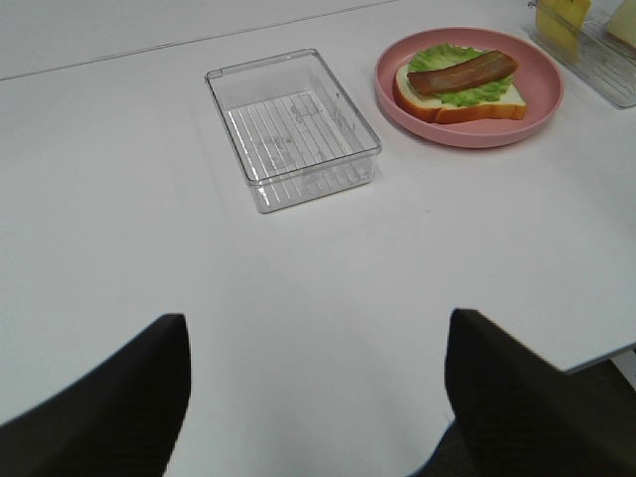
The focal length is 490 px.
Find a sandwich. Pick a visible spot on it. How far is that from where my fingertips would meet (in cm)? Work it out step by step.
Where the fingertips would meet: pixel (316, 345), depth ≈ 12.1 cm
Sandwich: pixel (449, 84), depth ≈ 54.8 cm
Forward = object depth - fingertip depth = 54.8 - 12.1 = 42.7 cm
Right of the fingertips ≈ 14.8 cm
Down from the fingertips ≈ -17.8 cm
Total distance = sqrt(forward^2 + right^2 + down^2) = sqrt(42.7^2 + 14.8^2 + (-17.8)^2) = 48.6 cm
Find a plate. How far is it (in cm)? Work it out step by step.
Position in the image: (538, 75)
Edges: (375, 77), (561, 97)
Size in pixels = sqrt((561 - 375)^2 + (97 - 77)^2) = 187 px
Real size ≈ 20.4 cm
Distance from the camera = focal length * real size / size in pixels = 490 * 20.4 / 187 = 53.5 cm
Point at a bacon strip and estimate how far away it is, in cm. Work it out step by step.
Position in the image: (493, 65)
Edges: (414, 87), (514, 60)
Size in pixels = sqrt((514 - 414)^2 + (87 - 60)^2) = 104 px
Real size ≈ 12.3 cm
Distance from the camera = focal length * real size / size in pixels = 490 * 12.3 / 104 = 58.0 cm
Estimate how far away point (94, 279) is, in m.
0.43
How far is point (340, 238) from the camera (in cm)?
45.3
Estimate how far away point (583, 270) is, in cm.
42.4
